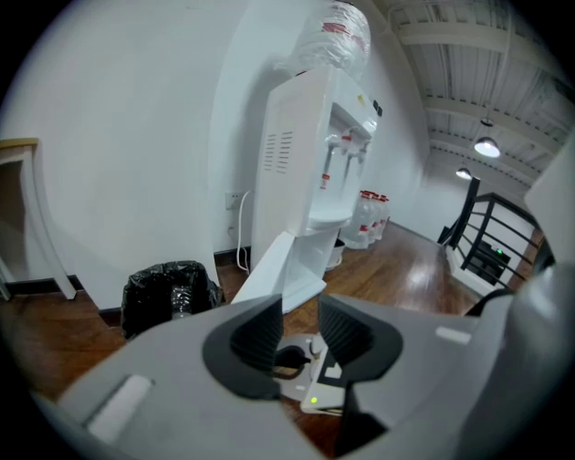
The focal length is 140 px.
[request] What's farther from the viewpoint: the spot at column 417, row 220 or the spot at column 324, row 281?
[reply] spot at column 417, row 220
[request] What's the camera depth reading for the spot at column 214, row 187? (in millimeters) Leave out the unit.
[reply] 553
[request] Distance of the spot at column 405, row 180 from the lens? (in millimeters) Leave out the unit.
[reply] 1961
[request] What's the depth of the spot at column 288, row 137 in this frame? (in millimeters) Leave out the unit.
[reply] 319
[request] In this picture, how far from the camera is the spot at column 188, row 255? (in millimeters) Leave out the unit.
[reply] 378
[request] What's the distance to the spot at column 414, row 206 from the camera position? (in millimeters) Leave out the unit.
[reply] 2644
